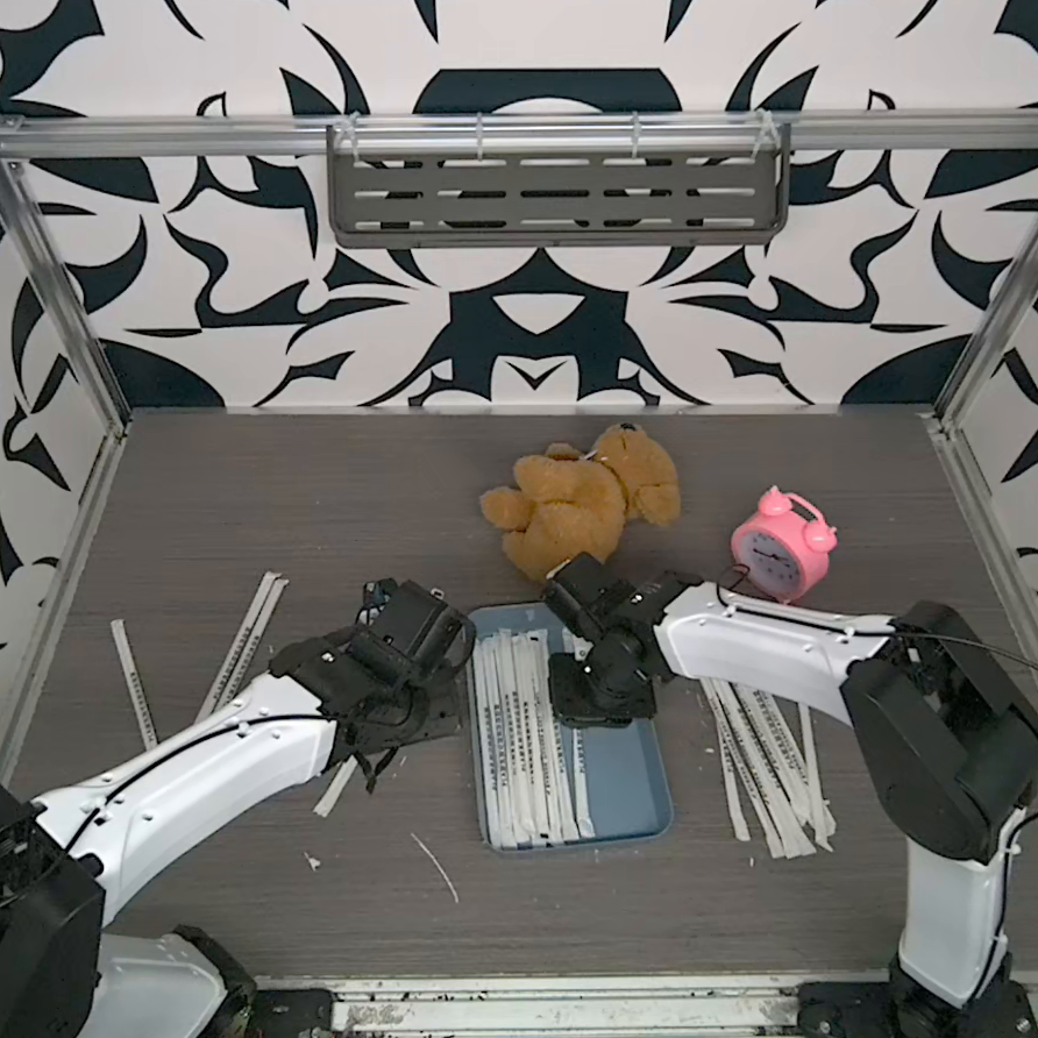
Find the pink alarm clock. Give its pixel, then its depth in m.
(786, 534), 0.981 m
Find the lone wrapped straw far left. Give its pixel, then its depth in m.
(121, 638), 1.002 m
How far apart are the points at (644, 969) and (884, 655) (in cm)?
42.3
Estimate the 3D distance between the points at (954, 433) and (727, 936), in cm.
81.2
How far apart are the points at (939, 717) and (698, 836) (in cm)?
38.1
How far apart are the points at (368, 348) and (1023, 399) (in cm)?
85.3
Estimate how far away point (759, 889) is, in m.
0.84
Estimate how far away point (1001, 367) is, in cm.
117.5
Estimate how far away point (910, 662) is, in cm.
55.9
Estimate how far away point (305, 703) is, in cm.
58.0
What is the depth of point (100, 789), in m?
0.47
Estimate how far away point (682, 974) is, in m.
0.79
